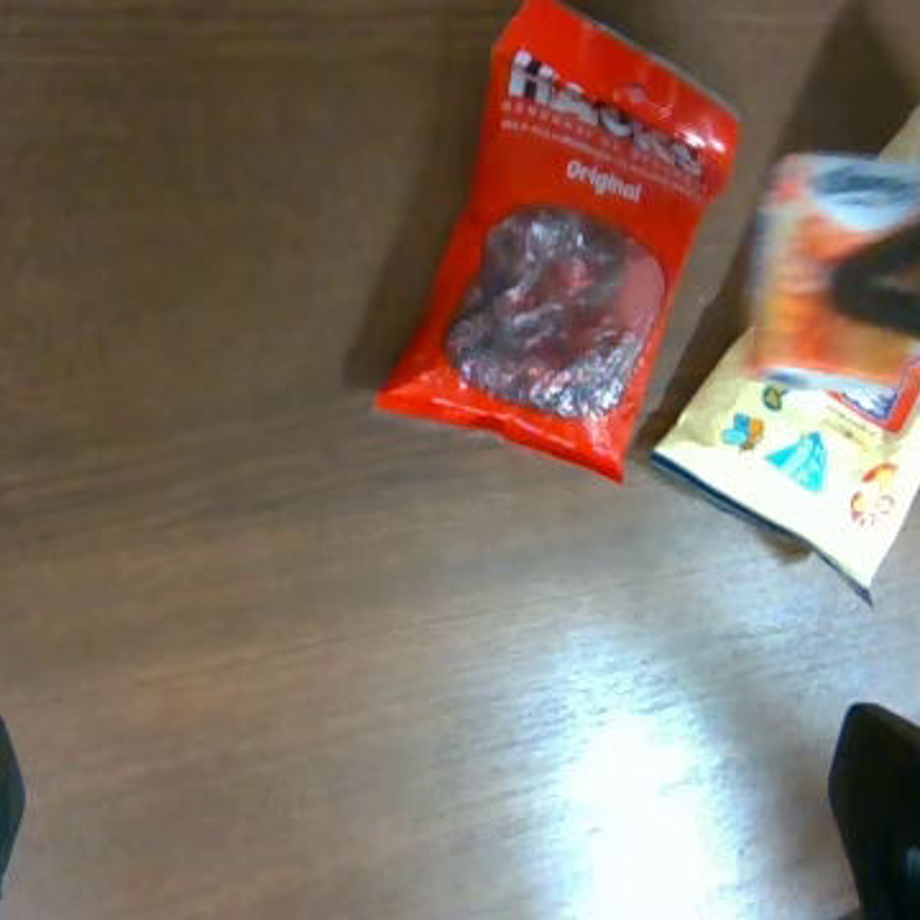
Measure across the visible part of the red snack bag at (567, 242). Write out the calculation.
True size ≈ 15.6 cm
Edge pixels: (503, 435), (633, 47)
Apparent size = √((633 − 503)² + (435 − 47)²) = 409 px
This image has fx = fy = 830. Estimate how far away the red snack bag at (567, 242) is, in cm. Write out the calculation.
Depth = focal length × true size ÷ apparent size = 830 × 15.6 ÷ 409 = 31.7 cm
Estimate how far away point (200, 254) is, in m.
0.311
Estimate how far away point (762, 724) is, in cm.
43.2
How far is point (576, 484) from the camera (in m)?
0.375
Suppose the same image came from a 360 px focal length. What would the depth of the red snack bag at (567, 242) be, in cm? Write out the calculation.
Depth = focal length × true size ÷ apparent size = 360 × 15.6 ÷ 409 = 13.7 cm
